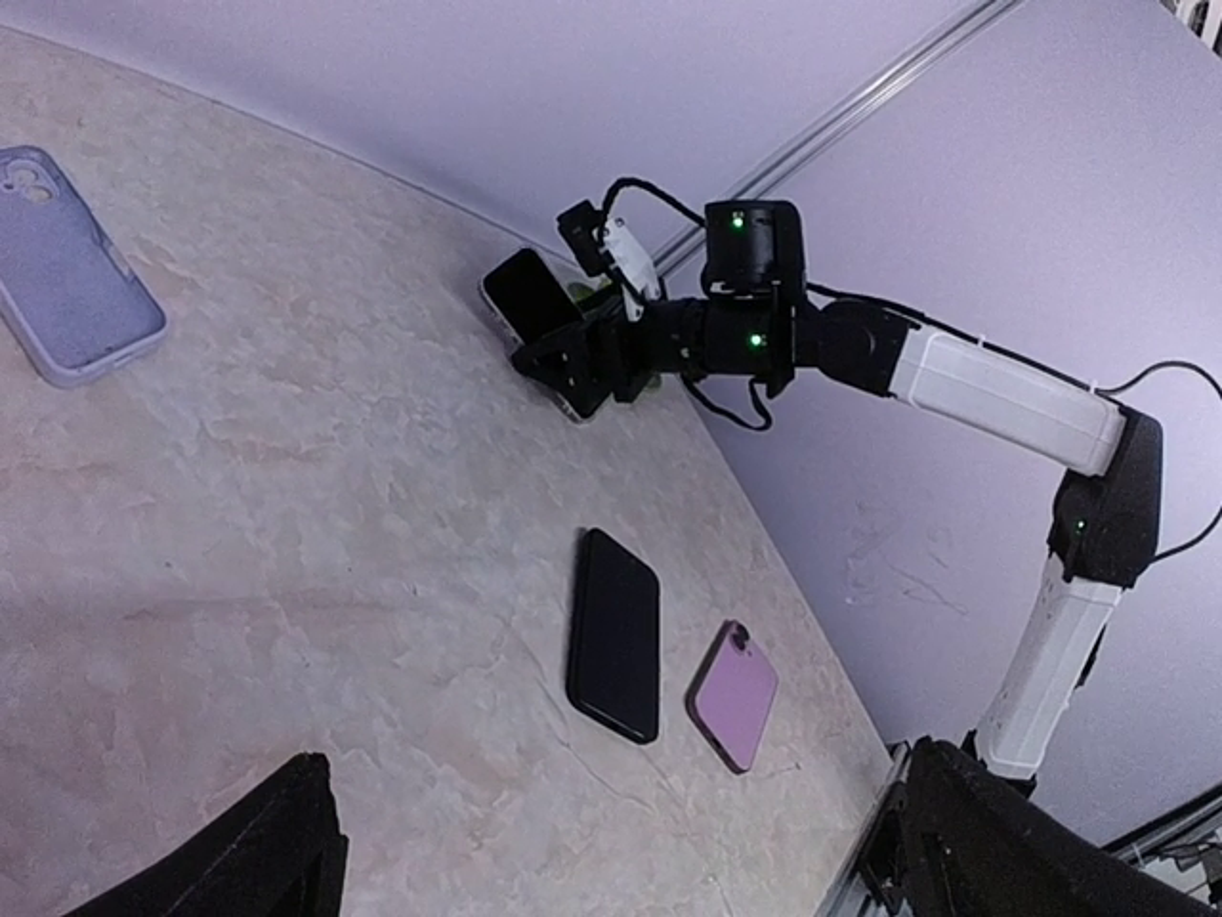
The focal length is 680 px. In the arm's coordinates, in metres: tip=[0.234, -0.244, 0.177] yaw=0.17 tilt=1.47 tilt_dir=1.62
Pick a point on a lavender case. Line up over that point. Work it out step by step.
Lavender case: at (83, 316)
Where the gripper would land: (238, 915)
Gap right in the picture ≈ -0.175 m
Gap up in the picture ≈ 0.182 m
Picture right, in the arm's axes = (cos(yaw), sin(yaw)) = (cos(0.17), sin(0.17)) = (0.986, 0.169)
Picture up, in the arm's axes = (-sin(yaw), cos(yaw)) = (-0.169, 0.986)
Move = gap right * picture right + gap up * picture up = -0.175 * (0.986, 0.169) + 0.182 * (-0.169, 0.986) = (-0.203, 0.150) m
Target = tip + move = (0.234, -0.244) + (-0.203, 0.150) = (0.031, -0.094) m
Length of the move = sqrt((-0.203)^2 + 0.150^2) = 0.252 m
Lined up before the move (within 0.02 m)? 0.252 >= 0.02, so no
